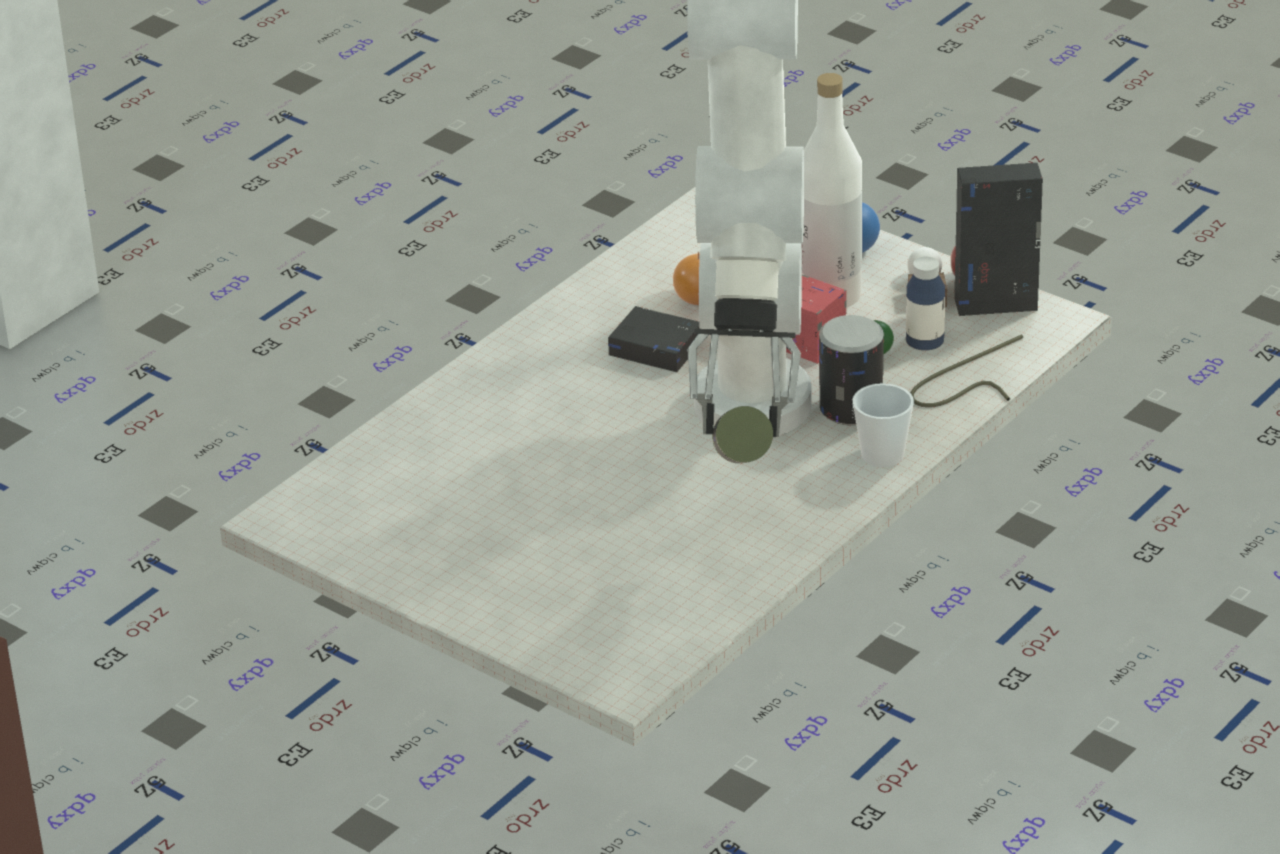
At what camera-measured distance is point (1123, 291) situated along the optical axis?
18.656 ft

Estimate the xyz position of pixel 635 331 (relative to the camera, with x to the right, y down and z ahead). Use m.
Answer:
(-0.005, -0.114, 4.292)

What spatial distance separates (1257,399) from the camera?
543.6 centimetres

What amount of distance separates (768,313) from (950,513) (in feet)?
4.709

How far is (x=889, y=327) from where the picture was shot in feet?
14.000

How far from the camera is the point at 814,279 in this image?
14.076 feet

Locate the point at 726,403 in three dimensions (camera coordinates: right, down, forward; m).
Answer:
(0.100, -0.027, 4.152)

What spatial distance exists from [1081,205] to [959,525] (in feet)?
2.941

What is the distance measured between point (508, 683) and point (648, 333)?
0.604 m

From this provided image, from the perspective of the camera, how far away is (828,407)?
4.163 m

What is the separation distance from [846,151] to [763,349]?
0.977ft

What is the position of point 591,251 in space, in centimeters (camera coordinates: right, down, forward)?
(-7.9, -28.5, 583.2)

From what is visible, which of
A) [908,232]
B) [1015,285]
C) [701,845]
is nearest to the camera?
[1015,285]

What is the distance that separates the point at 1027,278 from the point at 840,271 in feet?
0.737

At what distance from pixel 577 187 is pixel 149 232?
71.2cm

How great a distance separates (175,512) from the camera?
17.365 ft

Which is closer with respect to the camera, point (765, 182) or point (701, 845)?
point (765, 182)

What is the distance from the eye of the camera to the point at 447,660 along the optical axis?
4.992 meters

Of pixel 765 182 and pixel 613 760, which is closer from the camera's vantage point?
pixel 765 182

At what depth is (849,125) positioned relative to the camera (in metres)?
6.128

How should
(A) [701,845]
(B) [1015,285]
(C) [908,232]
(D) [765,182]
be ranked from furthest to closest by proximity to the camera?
1. (C) [908,232]
2. (A) [701,845]
3. (B) [1015,285]
4. (D) [765,182]

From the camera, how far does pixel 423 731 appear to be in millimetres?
4871
